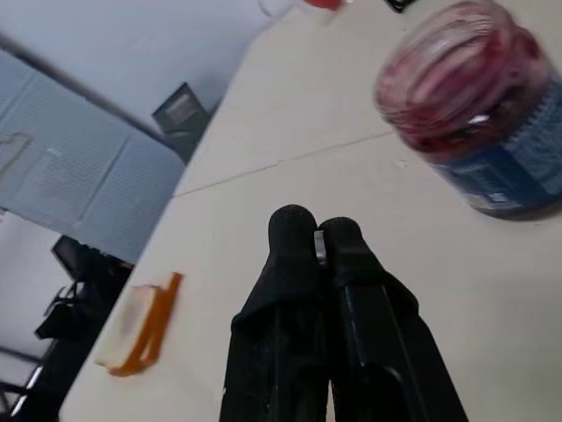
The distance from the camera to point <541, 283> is 15.6 cm.
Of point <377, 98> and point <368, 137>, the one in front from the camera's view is point <377, 98>.
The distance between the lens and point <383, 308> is 6.6 cm.
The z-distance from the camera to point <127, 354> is 42.7 cm.
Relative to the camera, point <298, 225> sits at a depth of 9.3 cm.
